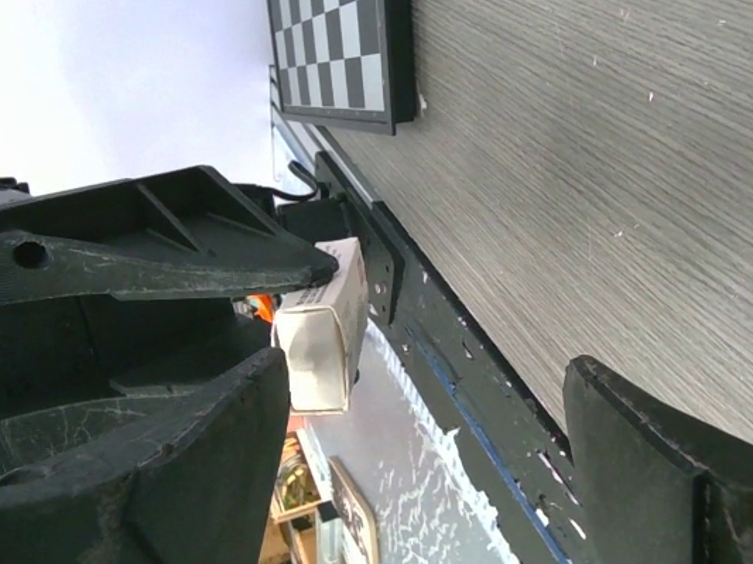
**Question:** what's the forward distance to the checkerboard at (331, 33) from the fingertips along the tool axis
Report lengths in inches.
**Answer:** 14.2 in

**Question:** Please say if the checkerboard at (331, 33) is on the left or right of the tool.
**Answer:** left

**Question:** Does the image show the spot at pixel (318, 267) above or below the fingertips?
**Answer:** above

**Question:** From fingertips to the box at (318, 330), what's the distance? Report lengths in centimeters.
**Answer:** 2.8 cm

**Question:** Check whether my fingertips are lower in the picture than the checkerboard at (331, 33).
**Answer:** yes

